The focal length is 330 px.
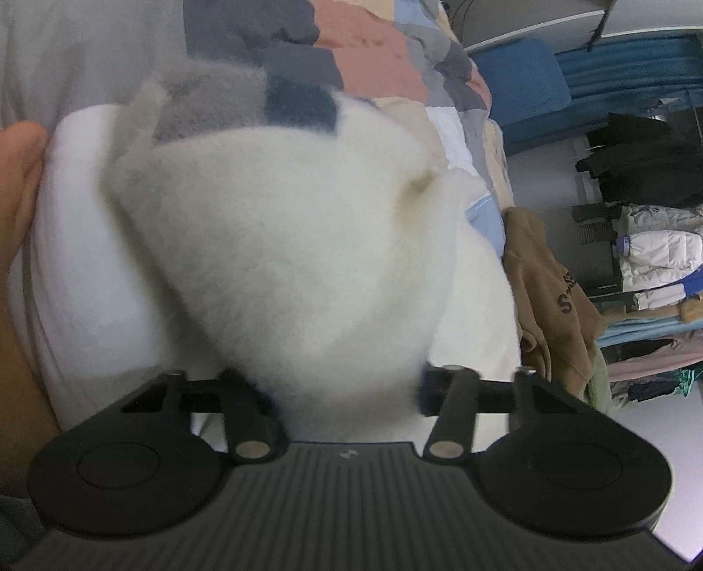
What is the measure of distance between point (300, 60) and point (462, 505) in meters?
0.30

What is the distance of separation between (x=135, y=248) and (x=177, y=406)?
6.7 cm

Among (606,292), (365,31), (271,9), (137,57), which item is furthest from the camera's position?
(606,292)

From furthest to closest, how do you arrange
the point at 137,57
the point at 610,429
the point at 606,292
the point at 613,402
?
the point at 613,402 → the point at 606,292 → the point at 137,57 → the point at 610,429

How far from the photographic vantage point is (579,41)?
1.30 metres

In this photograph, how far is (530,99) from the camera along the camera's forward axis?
50.54 inches

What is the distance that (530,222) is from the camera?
0.86 meters

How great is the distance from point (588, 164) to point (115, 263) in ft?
5.83

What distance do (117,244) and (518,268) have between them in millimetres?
658

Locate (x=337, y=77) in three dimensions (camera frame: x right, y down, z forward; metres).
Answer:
(-0.013, -0.186, 0.270)

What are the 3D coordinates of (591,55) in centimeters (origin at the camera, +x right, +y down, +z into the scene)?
(170.4, -156.7, 145.7)

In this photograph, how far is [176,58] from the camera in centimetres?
13.4

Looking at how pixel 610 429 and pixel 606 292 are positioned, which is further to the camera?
pixel 606 292

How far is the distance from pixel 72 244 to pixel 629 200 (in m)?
1.90

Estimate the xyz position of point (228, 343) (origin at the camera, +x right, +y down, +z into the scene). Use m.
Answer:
(-0.041, 0.022, 0.103)

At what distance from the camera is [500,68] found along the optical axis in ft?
4.20

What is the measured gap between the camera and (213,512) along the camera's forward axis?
0.04m

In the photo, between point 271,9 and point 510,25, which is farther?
point 510,25

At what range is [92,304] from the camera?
0.10 metres

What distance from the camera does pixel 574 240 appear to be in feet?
7.03

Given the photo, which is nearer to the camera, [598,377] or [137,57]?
[137,57]

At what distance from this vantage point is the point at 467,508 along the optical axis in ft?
0.14

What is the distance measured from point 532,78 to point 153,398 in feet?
5.91
